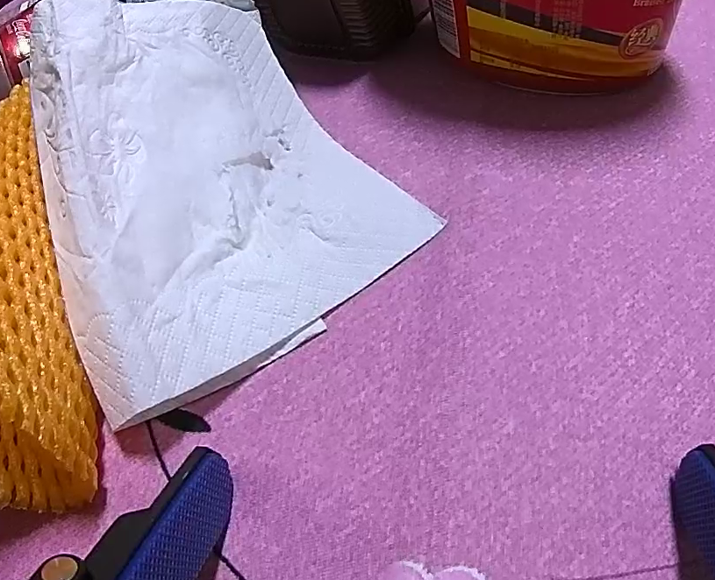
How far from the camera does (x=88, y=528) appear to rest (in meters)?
0.12

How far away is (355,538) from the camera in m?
0.11

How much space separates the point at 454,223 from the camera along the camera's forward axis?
0.16m

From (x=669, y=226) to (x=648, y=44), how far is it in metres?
0.09

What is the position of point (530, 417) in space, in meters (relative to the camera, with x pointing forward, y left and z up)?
(0.117, -0.039, -0.029)

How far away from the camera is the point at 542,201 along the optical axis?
0.16 metres

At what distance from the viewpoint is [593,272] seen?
0.14 metres

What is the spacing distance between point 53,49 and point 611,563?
0.661ft

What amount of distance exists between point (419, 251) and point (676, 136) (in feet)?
0.36

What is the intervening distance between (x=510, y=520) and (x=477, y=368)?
38 millimetres

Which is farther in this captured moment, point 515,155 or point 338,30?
point 338,30

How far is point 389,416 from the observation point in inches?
4.88

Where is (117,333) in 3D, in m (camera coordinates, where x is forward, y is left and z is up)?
(0.122, 0.059, -0.010)

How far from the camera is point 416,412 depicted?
0.403 ft

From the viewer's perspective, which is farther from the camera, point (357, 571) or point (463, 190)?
point (463, 190)

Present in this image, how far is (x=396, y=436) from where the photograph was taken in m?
0.12

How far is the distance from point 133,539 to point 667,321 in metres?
0.13

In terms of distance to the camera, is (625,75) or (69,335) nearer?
(69,335)

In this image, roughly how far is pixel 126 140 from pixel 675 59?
8.91 inches

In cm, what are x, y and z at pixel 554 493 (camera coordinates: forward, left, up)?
(10.5, -4.2, -4.4)

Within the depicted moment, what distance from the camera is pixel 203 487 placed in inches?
4.07

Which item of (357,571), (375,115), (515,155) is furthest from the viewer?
(375,115)

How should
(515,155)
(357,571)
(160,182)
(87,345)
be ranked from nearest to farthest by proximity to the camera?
(357,571) → (87,345) → (160,182) → (515,155)
